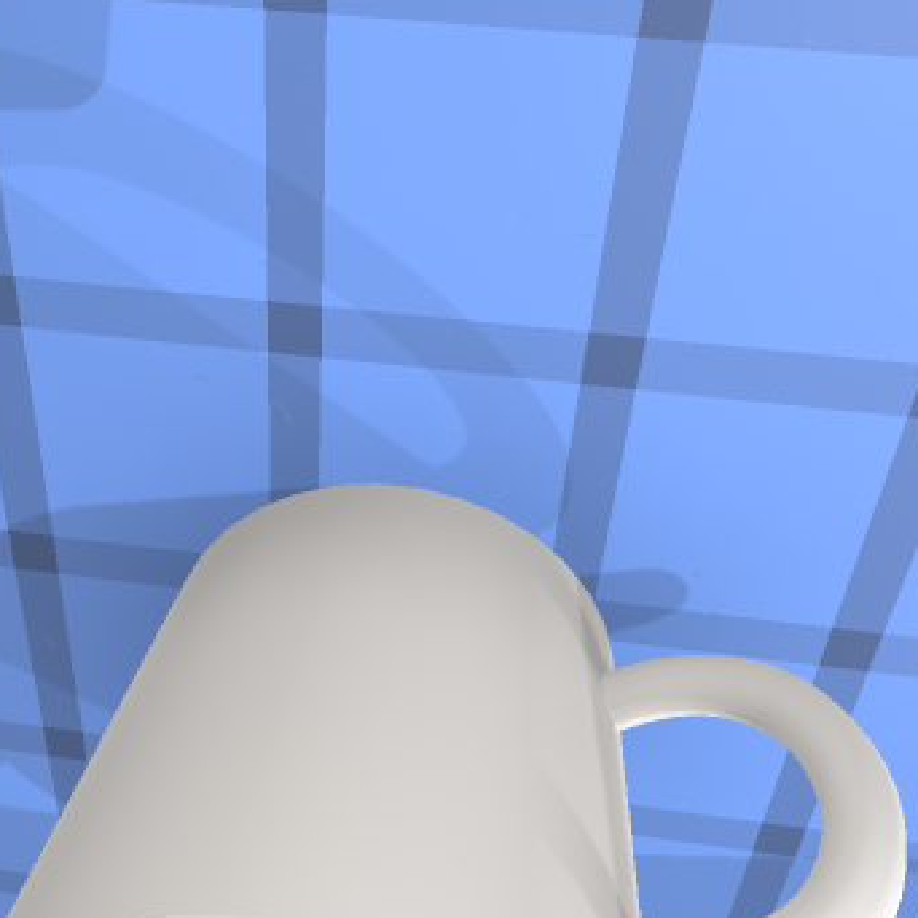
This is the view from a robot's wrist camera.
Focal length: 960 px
the mug @ (403, 820) horizontal offset from tool tip = 10 mm to the right.
point (726, 782) separation from fingertips = 111 mm.
end effector approach offset of point (363, 347) = 70 mm.
